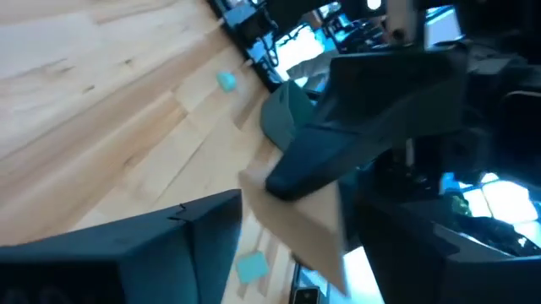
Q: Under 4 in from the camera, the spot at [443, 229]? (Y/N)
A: Y
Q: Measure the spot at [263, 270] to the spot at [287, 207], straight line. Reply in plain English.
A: Looks like 13.1 in.
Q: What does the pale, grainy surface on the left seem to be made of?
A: It seems to be made of light-coloured wood.
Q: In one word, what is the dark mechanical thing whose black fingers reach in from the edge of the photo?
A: Gripper
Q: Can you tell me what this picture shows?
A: A tilted, slightly blurry close-up shows dark gripper fingers and a flat tan piece over a light wooden surface, with a few small teal items and a dark green object nearby and bright windows in the background.
